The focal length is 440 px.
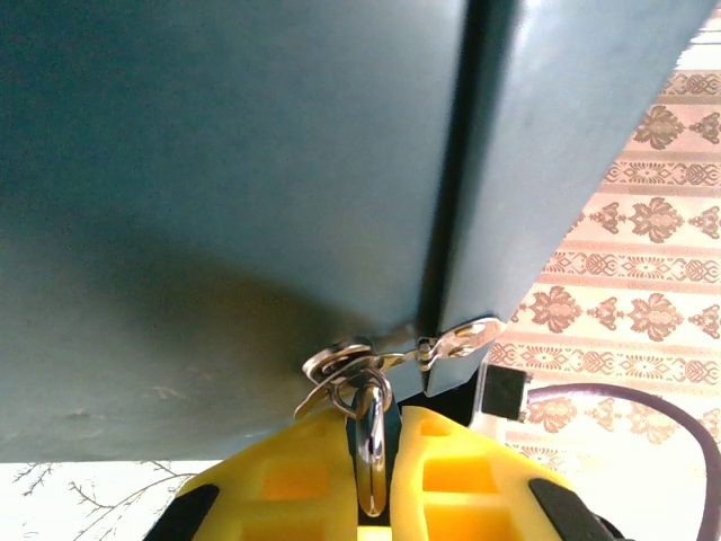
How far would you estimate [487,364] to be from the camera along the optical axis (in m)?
0.201

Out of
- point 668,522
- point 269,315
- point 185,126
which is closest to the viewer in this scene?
point 185,126

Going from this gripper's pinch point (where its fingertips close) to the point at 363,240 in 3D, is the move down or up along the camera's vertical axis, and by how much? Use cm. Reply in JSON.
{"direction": "up", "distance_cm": 3.8}

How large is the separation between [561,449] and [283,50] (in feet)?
2.295

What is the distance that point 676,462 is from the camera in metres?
0.592

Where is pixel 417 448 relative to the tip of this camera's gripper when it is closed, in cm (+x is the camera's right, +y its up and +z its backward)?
(0.7, 0.5, 2.0)

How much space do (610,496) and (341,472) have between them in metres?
0.691

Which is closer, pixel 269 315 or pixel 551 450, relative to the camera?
pixel 269 315

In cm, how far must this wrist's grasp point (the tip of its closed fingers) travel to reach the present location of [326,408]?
1.1

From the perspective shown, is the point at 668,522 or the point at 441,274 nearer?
the point at 441,274

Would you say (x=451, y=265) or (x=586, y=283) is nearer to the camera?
(x=451, y=265)

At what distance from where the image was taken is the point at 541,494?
2.36 inches

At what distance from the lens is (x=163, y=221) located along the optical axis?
0.043 meters

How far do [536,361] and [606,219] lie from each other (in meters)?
0.234

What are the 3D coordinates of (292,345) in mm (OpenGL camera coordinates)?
(-12, -12, -72)

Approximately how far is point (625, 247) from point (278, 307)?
69.8 centimetres

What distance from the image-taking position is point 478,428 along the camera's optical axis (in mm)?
193

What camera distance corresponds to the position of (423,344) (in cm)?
8.5

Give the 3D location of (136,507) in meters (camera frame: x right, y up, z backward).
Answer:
(-0.091, -0.095, -0.174)

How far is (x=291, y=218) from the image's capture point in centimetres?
4.7

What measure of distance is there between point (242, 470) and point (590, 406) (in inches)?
26.13

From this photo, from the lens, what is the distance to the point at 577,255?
644 millimetres

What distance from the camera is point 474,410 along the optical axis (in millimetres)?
194

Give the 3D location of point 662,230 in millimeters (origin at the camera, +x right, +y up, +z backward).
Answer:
(434, 59, -632)

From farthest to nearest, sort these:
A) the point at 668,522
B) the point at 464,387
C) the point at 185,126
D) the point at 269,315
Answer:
the point at 668,522
the point at 464,387
the point at 269,315
the point at 185,126

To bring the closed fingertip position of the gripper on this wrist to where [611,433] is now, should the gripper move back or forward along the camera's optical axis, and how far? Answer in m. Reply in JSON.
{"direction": "forward", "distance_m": 0.514}
